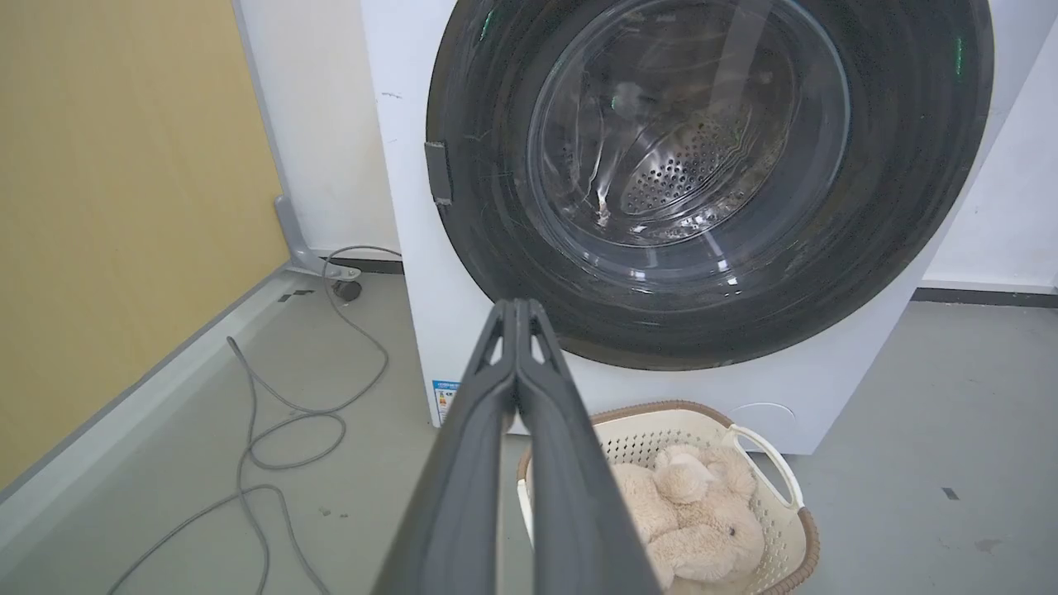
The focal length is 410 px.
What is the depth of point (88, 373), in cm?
63.4
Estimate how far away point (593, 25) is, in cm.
35.7
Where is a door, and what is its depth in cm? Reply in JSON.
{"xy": [710, 181], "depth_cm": 45.8}
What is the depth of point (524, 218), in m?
0.451
